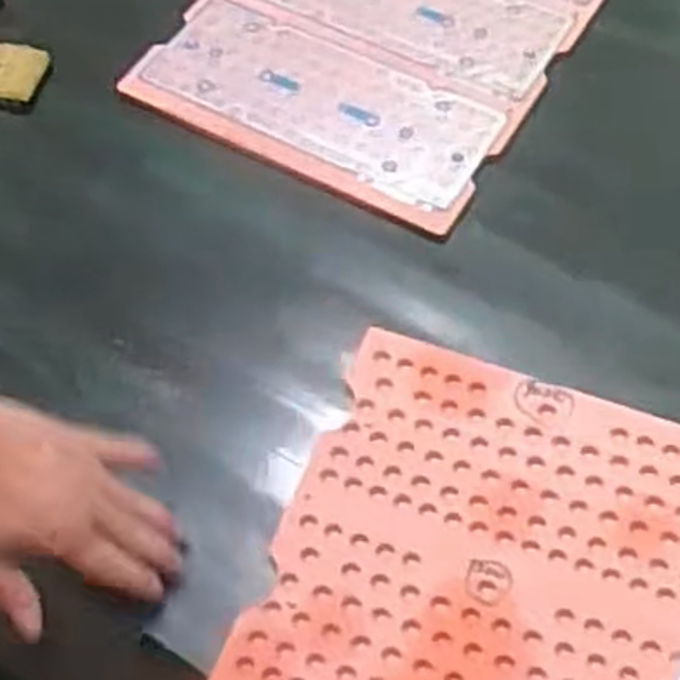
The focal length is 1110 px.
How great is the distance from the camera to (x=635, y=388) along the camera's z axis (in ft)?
2.291

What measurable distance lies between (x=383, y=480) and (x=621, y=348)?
0.585ft

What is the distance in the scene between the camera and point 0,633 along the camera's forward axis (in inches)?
50.97

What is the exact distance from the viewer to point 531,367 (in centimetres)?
71.0

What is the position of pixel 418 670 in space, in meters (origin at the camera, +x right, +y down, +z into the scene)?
(0.044, 0.183, 0.626)

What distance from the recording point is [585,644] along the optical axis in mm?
628

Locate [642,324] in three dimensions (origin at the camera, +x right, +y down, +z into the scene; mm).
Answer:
(199, -10, 724)

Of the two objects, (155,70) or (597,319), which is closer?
(597,319)

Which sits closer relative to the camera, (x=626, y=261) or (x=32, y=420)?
(x=32, y=420)

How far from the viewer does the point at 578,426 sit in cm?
69.0

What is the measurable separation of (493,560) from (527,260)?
213 millimetres

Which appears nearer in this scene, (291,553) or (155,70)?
(291,553)

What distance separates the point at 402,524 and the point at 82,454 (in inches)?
7.52

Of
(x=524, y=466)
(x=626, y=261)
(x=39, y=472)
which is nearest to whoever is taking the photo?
(x=39, y=472)

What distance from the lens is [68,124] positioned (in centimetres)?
83.6

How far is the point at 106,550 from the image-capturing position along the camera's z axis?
1.999 ft

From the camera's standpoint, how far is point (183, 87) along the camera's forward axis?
0.839 metres

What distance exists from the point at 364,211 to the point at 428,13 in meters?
0.202

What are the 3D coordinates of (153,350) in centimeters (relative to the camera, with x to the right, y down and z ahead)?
(-12.4, 0.7, 74.9)

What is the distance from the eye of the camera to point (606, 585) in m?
0.643

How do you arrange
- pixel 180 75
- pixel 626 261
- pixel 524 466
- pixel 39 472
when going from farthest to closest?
1. pixel 180 75
2. pixel 626 261
3. pixel 524 466
4. pixel 39 472

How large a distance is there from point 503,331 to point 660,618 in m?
0.202

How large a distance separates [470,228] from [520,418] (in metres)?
0.148
